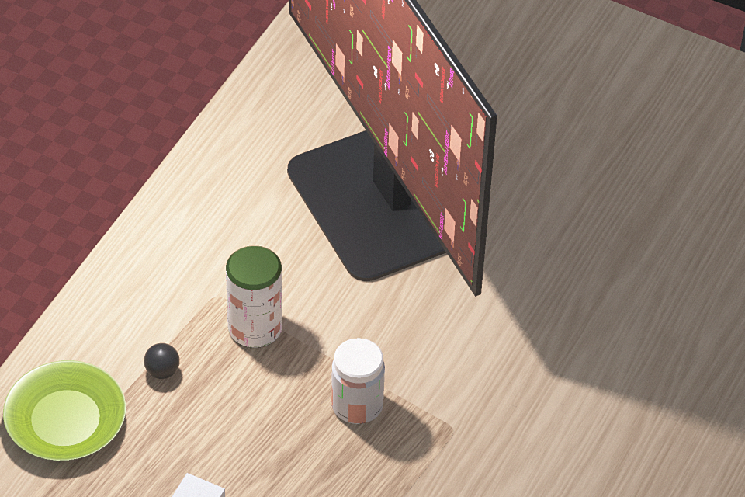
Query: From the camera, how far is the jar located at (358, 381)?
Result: Approximately 9.6ft
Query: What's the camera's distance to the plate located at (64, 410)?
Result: Approximately 9.9ft
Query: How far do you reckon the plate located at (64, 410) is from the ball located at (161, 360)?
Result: Approximately 0.4ft
